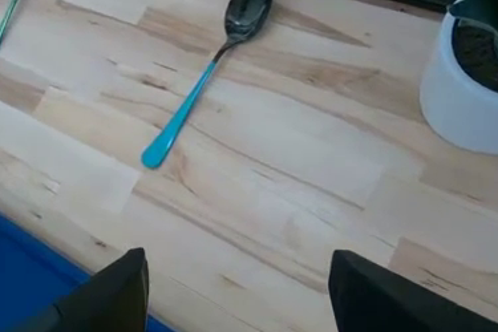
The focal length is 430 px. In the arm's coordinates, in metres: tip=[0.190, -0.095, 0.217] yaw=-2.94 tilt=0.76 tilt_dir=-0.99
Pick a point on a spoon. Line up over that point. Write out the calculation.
Spoon: pixel (251, 1)
Going straight down, the gripper lands at: (323, 321)
Gap right in the image ≈ -0.036 m
Gap up in the image ≈ 0.276 m
Image right, in the arm's axes = (cos(yaw), sin(yaw)) = (cos(-2.94), sin(-2.94)) = (-0.980, -0.200)
Image up, in the arm's axes = (-sin(yaw), cos(yaw)) = (0.200, -0.980)
Move = gap right × image right + gap up × image up = -0.036 × (-0.980, -0.200) + 0.276 × (0.200, -0.980) = (0.090, -0.263) m
Target = tip + move = (0.190, -0.095) + (0.090, -0.263) = (0.280, -0.358) m
Distance to move = √(0.090² + (-0.263)²) = 0.278 m
Lined up to begin with (within 0.02 m)? 0.278 ≥ 0.02, so no
